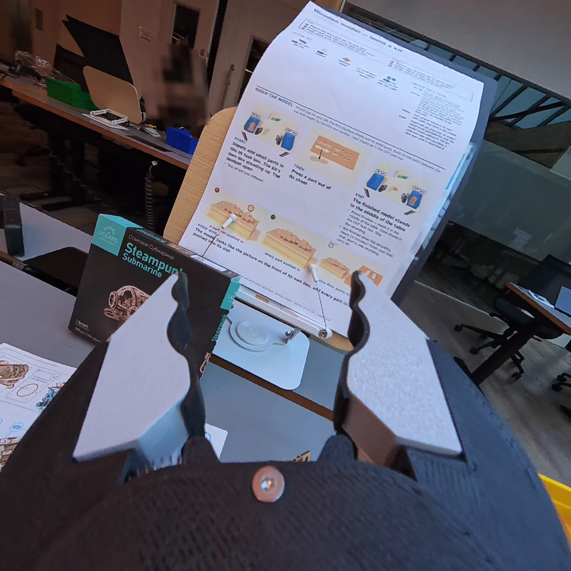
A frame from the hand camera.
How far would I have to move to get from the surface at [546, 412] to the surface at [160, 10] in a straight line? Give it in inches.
248.9in
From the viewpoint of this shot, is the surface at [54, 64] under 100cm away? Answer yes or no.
no
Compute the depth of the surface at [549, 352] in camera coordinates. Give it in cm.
364.8cm
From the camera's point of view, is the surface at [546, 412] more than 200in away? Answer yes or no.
no
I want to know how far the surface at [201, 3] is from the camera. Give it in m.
3.633m
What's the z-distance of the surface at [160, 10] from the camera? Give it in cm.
379.1cm
